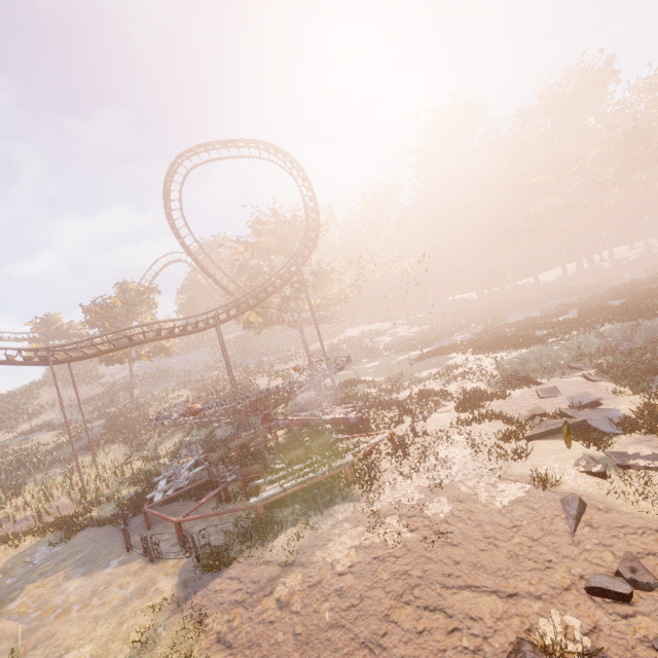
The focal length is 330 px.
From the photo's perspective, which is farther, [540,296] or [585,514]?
[540,296]

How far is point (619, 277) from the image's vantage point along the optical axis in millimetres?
55469

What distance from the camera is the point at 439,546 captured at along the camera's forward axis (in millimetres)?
7371

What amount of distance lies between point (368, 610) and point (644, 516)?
6.13m

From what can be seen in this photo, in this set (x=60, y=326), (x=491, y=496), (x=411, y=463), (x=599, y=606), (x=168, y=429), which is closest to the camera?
(x=599, y=606)

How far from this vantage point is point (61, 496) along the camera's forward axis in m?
20.7

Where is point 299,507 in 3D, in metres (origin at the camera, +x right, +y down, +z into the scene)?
(-0.96, 5.82, 10.73)

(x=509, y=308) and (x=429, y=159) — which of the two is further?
(x=429, y=159)

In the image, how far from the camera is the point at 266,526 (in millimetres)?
9852

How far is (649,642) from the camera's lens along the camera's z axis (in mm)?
4758

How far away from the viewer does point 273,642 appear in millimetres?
6277

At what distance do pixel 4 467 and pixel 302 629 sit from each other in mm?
33998

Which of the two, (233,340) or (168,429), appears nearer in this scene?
(168,429)

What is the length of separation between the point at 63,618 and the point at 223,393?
29940 mm

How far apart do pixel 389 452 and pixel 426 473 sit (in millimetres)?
2495

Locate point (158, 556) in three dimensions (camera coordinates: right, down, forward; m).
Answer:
(-5.65, 7.56, 10.92)

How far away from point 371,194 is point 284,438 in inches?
2120

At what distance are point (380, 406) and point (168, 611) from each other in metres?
15.1

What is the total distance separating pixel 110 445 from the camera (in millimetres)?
30531

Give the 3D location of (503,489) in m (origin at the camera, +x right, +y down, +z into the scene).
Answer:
(4.92, 4.54, 9.28)

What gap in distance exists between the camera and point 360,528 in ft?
28.9

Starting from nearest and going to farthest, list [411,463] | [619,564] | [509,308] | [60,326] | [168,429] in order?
[619,564] → [411,463] → [168,429] → [509,308] → [60,326]

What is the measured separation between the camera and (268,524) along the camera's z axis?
9.86 m
